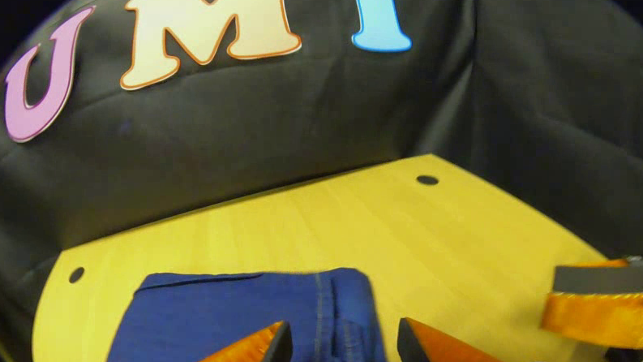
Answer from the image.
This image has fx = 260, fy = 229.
the point at <336, 220> vs the point at <434, 108> farther - the point at <434, 108>
how much farther the point at <406, 105> is than the point at <410, 265> - 0.261 m
depth difference (the point at <349, 169> farther than the point at <159, 143>) - 0.205 m
